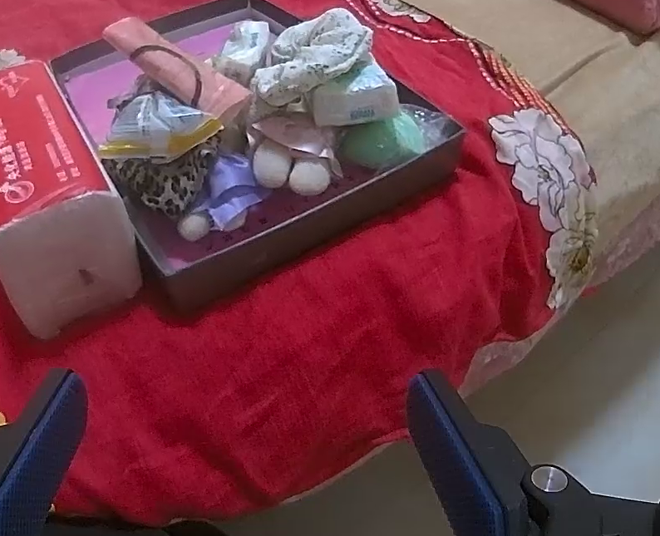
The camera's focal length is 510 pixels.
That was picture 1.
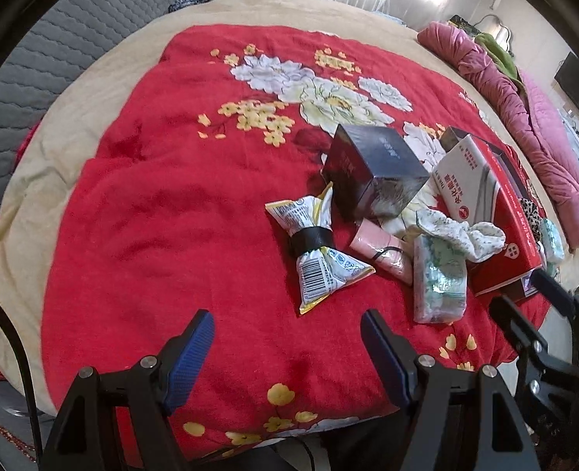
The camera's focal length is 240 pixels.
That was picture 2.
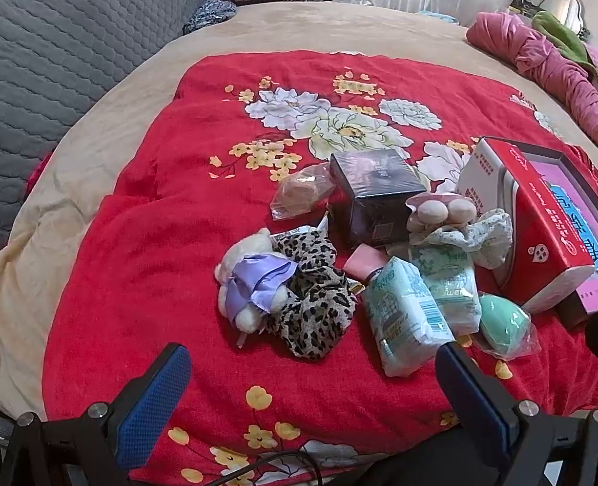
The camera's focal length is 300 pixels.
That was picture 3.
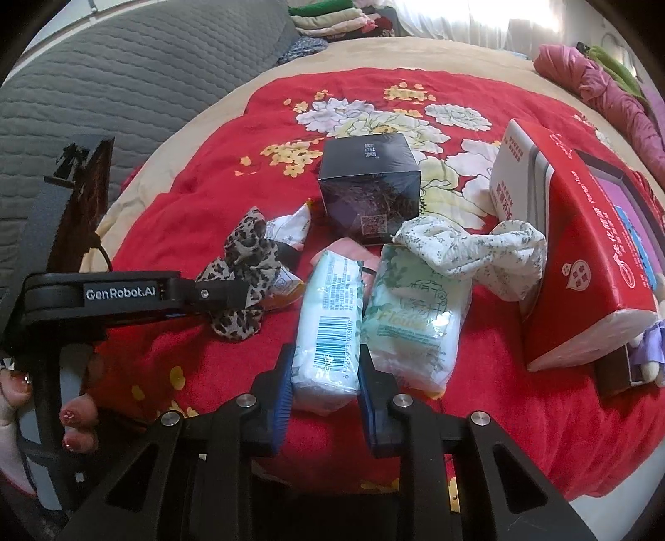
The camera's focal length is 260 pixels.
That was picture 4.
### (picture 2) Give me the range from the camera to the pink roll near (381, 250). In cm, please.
20.3 cm

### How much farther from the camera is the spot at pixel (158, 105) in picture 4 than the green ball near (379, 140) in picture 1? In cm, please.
15.2 cm

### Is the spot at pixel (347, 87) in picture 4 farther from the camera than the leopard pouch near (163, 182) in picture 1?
yes

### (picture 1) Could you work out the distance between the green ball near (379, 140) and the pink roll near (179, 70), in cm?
13.0 cm

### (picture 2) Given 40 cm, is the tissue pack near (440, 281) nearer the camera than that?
yes

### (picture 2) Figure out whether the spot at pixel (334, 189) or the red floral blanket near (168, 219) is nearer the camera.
the red floral blanket near (168, 219)

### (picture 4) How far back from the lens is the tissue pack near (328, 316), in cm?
11.2 cm

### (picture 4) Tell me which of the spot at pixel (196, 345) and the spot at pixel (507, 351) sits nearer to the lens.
the spot at pixel (507, 351)

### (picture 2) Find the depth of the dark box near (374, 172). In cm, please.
18.1 cm

